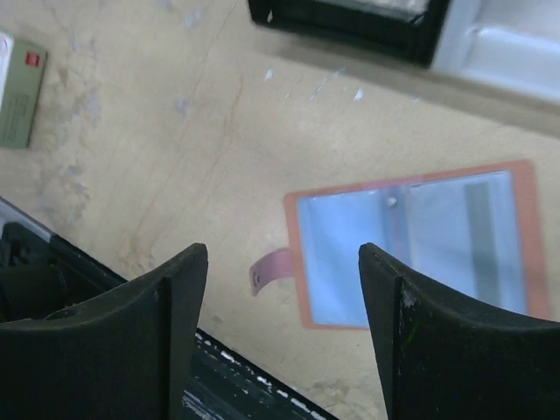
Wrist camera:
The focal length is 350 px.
the card holder at pixel 411,249 horizontal offset from tool tip ... Right 8.4 centimetres.
the black tray at pixel 350,22 z distance from camera ... 19.4 centimetres.
forward reach from fingertips to the card holder at pixel 411,249 ... 4.2 centimetres.
sideways offset of the black tray at pixel 350,22 from fingertips ... Right 3.8 centimetres.
